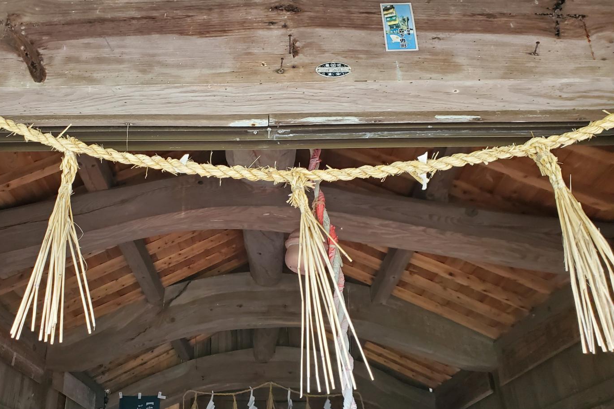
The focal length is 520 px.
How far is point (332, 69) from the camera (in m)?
1.318
